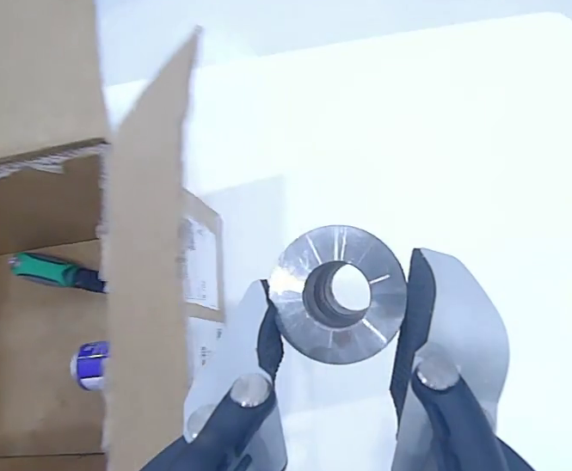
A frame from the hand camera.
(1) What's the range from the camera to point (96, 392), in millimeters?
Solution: The depth is 417 millimeters.
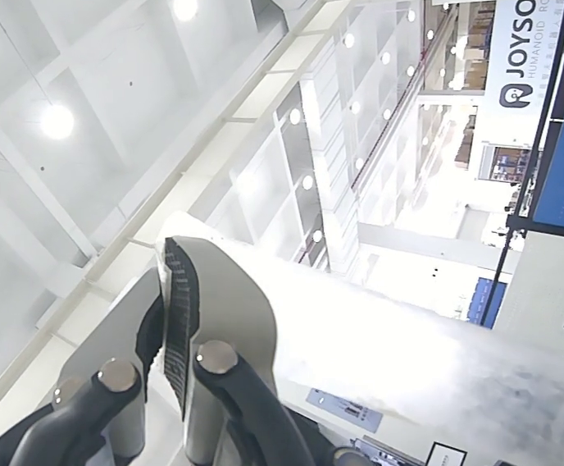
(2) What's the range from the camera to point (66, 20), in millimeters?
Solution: The depth is 2776 millimeters.
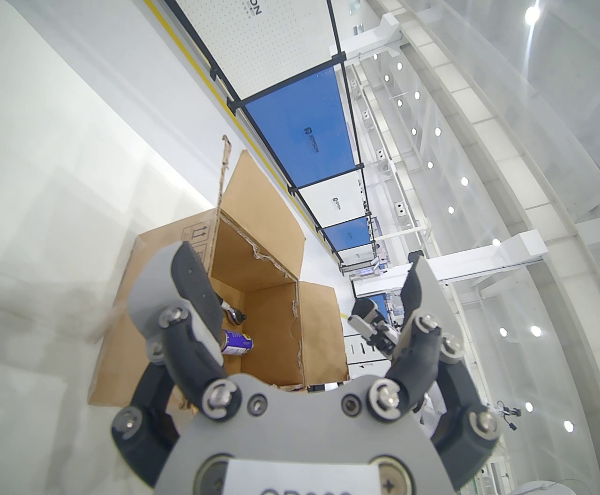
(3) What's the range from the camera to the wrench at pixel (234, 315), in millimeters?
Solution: The depth is 493 millimeters.
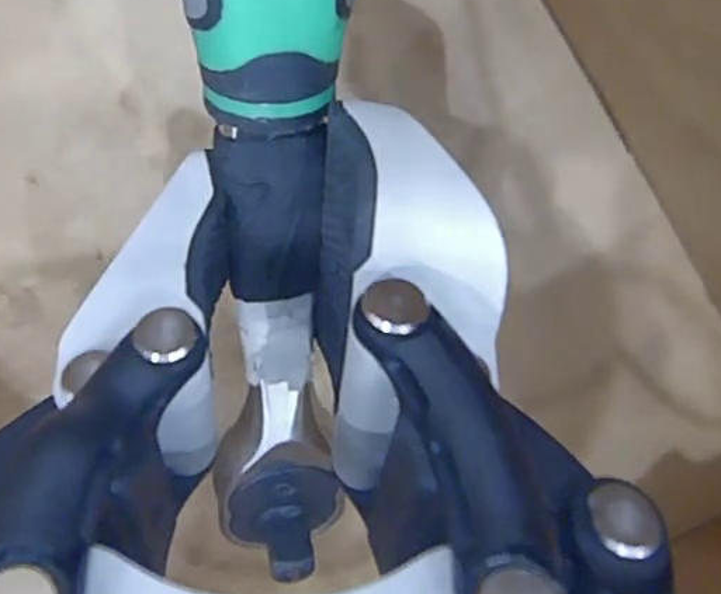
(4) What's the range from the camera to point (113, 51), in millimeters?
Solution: The depth is 166 millimeters.
